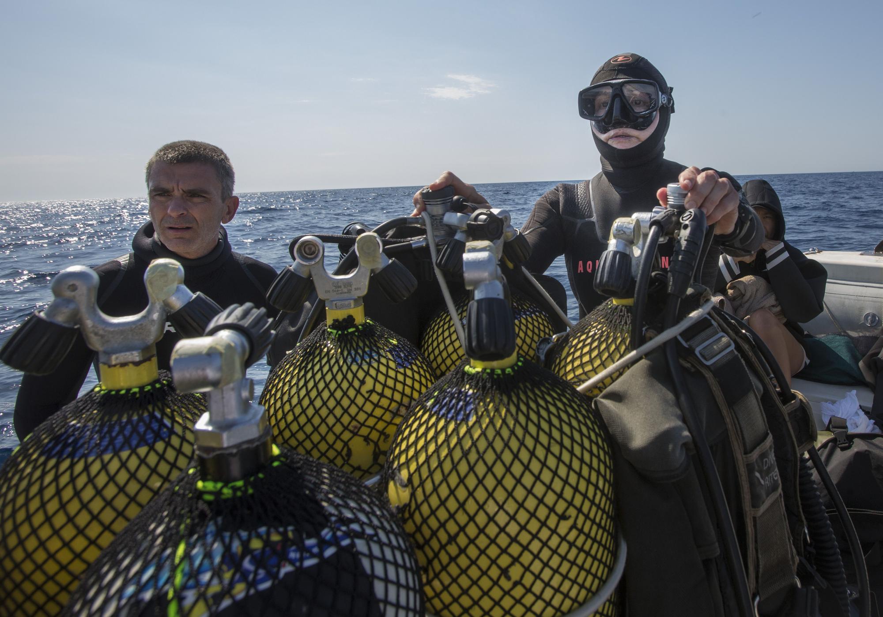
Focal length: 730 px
What's the z-distance of the diver wearing mask seen at <626, 181> from the camera? Answer in meters. -> 1.72 m.
Calculate the distance from the green bag seen at <832, 360> to the diving mask seen at <623, 103>. Answer in meters. -> 1.07 m.
Where along the depth axis is the man with short hair, counting from the camera? Answer in meters. -> 1.62 m.
Camera distance of the green bag seen at <832, 360>? Answer in meters. -> 2.14 m.
Would you say the spot at <722, 374> is behind the diving mask seen at <623, 103>, depth-wise, from the camera's view? (Y/N) -> N.
Say the depth of the spot at <42, 474>. Answer in meters. -> 0.76 m.
